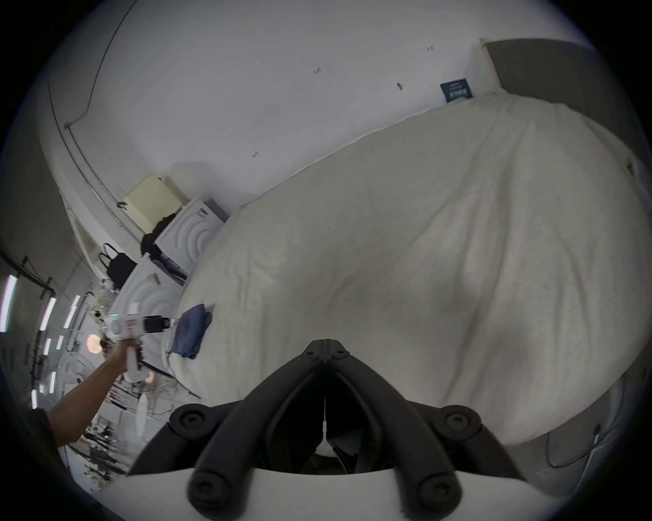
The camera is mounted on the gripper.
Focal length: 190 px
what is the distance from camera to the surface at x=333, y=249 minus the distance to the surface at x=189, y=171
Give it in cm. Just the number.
-87.4

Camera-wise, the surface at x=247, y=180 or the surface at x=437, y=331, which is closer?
surface at x=437, y=331

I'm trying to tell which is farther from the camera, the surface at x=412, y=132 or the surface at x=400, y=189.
surface at x=412, y=132

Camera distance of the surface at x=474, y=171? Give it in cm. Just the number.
28.7

